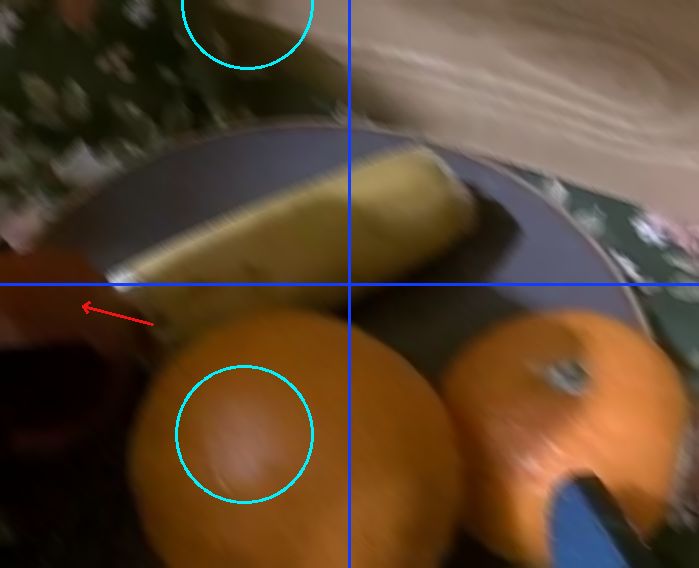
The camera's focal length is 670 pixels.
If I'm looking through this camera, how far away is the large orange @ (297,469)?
That's 0.107 m.

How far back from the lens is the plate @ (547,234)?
Estimated at 0.217 m.

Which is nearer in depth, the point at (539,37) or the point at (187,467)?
The point at (187,467), by the look of it.

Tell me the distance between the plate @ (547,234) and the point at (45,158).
My estimate is 0.198 m.

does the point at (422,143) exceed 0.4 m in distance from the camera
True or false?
false

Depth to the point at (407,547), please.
Depth: 0.111 m.

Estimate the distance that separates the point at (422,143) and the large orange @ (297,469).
The distance is about 0.163 m.

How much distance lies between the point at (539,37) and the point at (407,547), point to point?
About 0.201 m apart.

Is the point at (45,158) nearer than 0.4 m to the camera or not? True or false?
true

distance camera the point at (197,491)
Approximately 0.108 m.

